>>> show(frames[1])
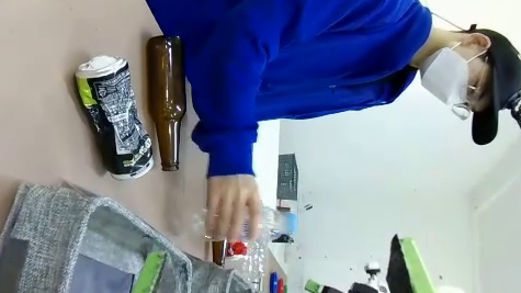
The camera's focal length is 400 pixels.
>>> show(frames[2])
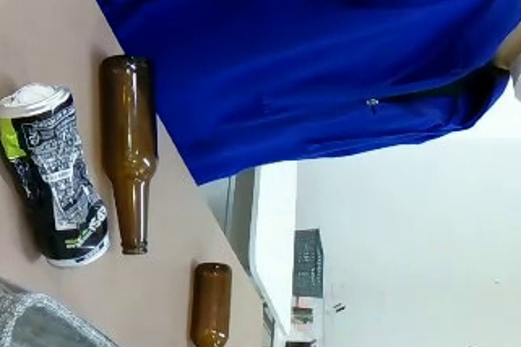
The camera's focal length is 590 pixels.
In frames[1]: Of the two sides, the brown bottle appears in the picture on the left.
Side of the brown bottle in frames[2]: left.
